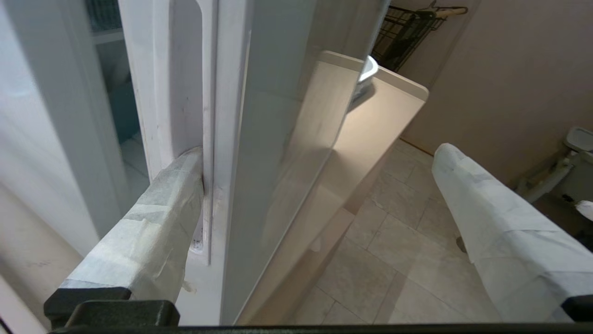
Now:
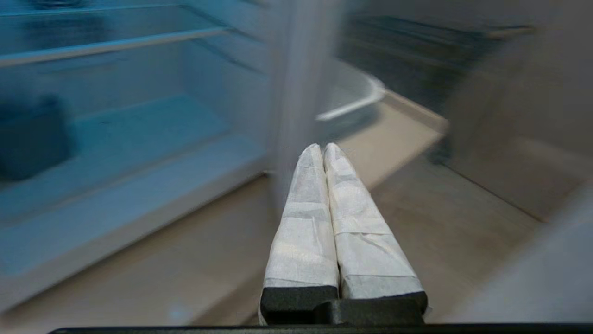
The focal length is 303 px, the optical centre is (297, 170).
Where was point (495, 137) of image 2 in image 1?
[441, 106]
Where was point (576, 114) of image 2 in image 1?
[504, 83]
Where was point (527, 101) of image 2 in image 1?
[466, 73]
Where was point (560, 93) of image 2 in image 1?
[492, 65]
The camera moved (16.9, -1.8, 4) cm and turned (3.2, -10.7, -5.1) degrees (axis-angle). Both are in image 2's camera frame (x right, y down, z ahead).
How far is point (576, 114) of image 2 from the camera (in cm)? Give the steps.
Same point in image 1: (504, 83)
Lens distortion: small
With the camera's turn undone = (504, 83) rotated by (-3.2, 10.7, 5.1) degrees = (604, 112)
Disparity in x = 604 − 576 = 28 px
Pixels from centre = 604 − 297 = 307 px
Depth = (focal length × move right − pixels from centre × move ahead) ÷ disparity = (303 × 16.9 − 307 × 4) ÷ 28 = (5120.7 − 1228) ÷ 28 = 3892.7 ÷ 28 = 139.0 cm
